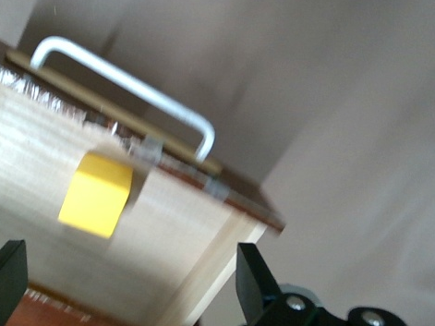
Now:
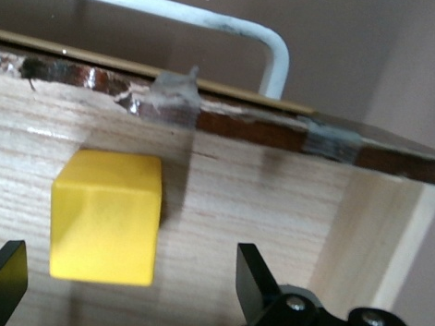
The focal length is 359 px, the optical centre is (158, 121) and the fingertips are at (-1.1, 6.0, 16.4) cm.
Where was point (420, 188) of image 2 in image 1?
[256, 223]
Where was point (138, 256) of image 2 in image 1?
[108, 220]
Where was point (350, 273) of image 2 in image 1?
[216, 260]
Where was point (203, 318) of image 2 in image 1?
[130, 267]
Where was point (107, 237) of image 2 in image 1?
[95, 206]
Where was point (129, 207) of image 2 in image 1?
[111, 194]
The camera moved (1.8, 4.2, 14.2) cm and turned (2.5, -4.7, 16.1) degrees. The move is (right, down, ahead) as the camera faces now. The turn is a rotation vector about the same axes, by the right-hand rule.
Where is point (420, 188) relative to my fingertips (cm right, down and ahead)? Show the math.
Match in image 1: (256, 223)
Lens distortion: small
With the camera's turn undone = (256, 223) rotated by (-2.5, 4.7, -16.1) degrees = (318, 206)
Parallax in x = 318 - 420 = -102 px
Pixels from centre = 318 - 158 = 160 px
Depth = (focal length · move right - pixels from centre · move ahead) / parallax = (359 · 1.8 - 160 · 14.2) / (-102) = (646.2 - 2272) / (-102) = -1625.8 / (-102) = 15.9 cm
Right of the camera ≈ 11.8 cm
Down from the camera ≈ 3.0 cm
From the fingertips = (right, down, depth) - fingertips = (11.8, 3.0, 15.9) - (-1.1, 6.0, 16.4) = (12.9, -3.0, -0.5) cm
Between the fingers? no
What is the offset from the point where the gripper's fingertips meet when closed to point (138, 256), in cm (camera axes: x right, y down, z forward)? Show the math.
Match in image 1: (108, 220)
Lens distortion: small
With the camera's turn undone = (108, 220) rotated by (-2.5, 4.7, -16.1) degrees = (169, 242)
Parallax in x = 169 - 138 = 31 px
Pixels from centre = 169 - 158 = 11 px
Depth = (focal length · move right - pixels from centre · move ahead) / parallax = (359 · 1.8 - 11 · 14.2) / 31 = (646.2 - 156.2) / 31 = 490 / 31 = 15.8 cm
Right of the camera = (x - centre x) · depth / focal length = (138 - 158) · 15.8 / 359 = -0.9 cm
Down from the camera = (y - centre y) · depth / focal length = (256 - 121) · 15.8 / 359 = 5.9 cm
From the fingertips = (right, down, depth) - fingertips = (-0.9, 5.9, 15.8) - (-1.1, 6.0, 16.4) = (0.2, -0.1, -0.6) cm
Between the fingers? yes
